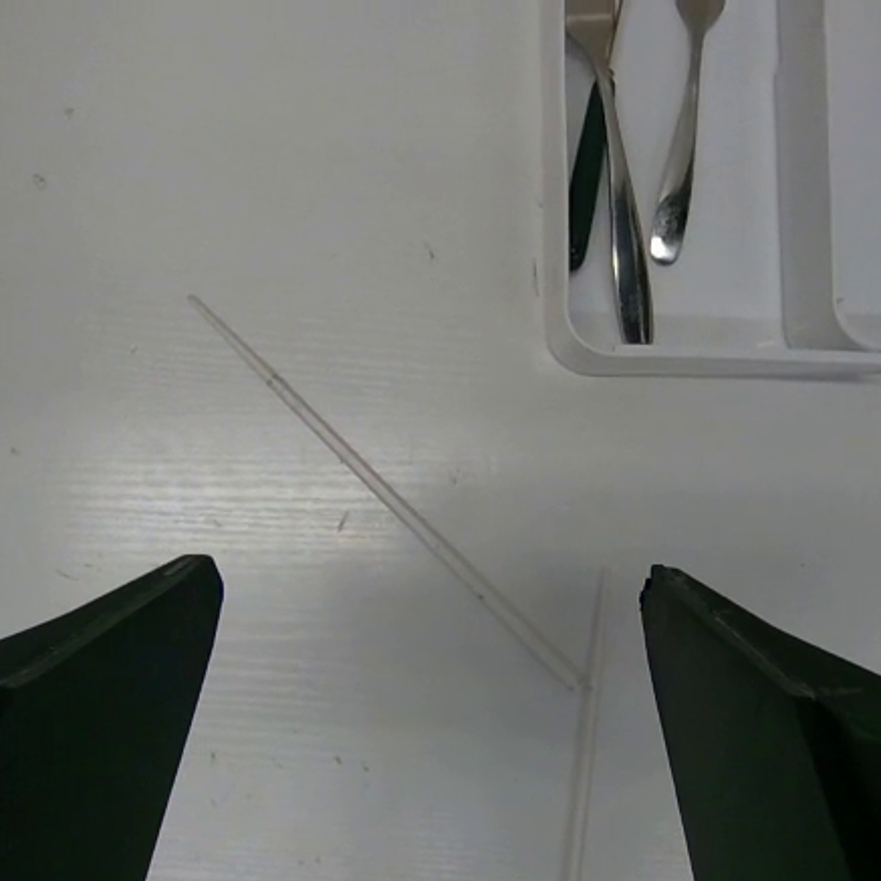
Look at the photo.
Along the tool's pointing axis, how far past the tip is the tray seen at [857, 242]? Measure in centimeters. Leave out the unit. 22.1
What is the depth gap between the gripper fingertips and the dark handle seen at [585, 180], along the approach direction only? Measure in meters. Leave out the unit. 0.233
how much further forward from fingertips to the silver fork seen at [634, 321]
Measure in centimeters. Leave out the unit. 18.9
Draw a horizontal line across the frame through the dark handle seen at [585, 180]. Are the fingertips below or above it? below
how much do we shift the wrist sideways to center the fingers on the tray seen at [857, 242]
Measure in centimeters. 17.8 right
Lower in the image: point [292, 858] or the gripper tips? point [292, 858]
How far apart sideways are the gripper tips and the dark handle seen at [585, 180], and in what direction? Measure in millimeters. 58 right
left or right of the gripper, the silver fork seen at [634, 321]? right
